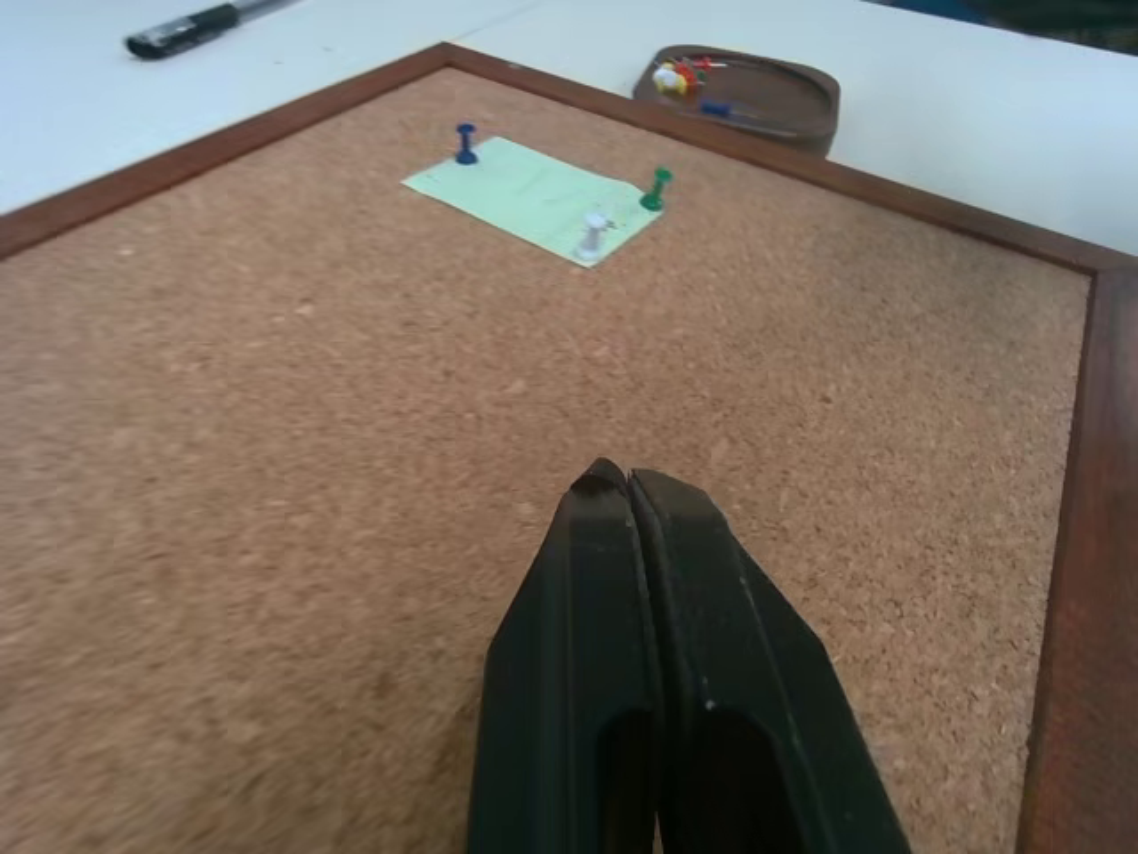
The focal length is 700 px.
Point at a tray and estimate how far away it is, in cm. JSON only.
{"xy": [744, 98], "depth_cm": 30.6}
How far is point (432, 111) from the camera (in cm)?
26.7
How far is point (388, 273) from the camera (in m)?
0.191
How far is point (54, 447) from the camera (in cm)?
14.1
